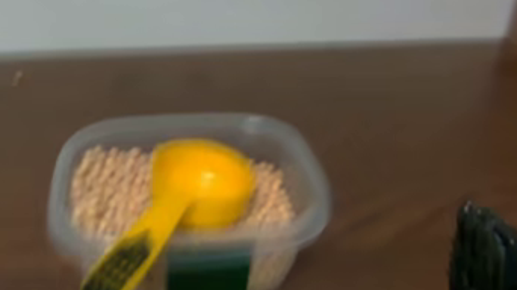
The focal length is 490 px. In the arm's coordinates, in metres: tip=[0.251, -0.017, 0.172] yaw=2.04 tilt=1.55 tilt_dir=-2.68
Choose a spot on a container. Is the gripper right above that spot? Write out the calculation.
Container: at (256, 248)
Where the gripper would land: below the picture
Offset right in the picture ≈ 0.032 m
Offset up in the picture ≈ 0.118 m
Picture right, in the arm's axes = (cos(yaw), sin(yaw)) = (cos(2.04), sin(2.04)) = (-0.452, 0.892)
Picture up, in the arm's axes = (-sin(yaw), cos(yaw)) = (-0.892, -0.452)
Move = offset right × picture right + offset up × picture up = 0.032 × (-0.452, 0.892) + 0.118 × (-0.892, -0.452) = (-0.120, -0.025) m
Goal = tip + move = (0.251, -0.017) + (-0.120, -0.025) = (0.131, -0.042) m
Distance to move = √((-0.120)² + (-0.025)²) = 0.123 m
Lined up (within 0.02 m)? 0.123 ≥ 0.02, so no
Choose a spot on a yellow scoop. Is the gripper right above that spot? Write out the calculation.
Yellow scoop: at (203, 175)
Where the gripper would land: below the picture
Offset right in the picture ≈ 0.006 m
Offset up in the picture ≈ 0.180 m
Picture right, in the arm's axes = (cos(yaw), sin(yaw)) = (cos(2.04), sin(2.04)) = (-0.452, 0.892)
Picture up, in the arm's axes = (-sin(yaw), cos(yaw)) = (-0.892, -0.452)
Move = offset right × picture right + offset up × picture up = 0.006 × (-0.452, 0.892) + 0.180 × (-0.892, -0.452) = (-0.163, -0.076) m
Goal = tip + move = (0.251, -0.017) + (-0.163, -0.076) = (0.088, -0.093) m
Distance to move = √((-0.163)² + (-0.076)²) = 0.180 m
Lined up (within 0.02 m)? 0.180 ≥ 0.02, so no
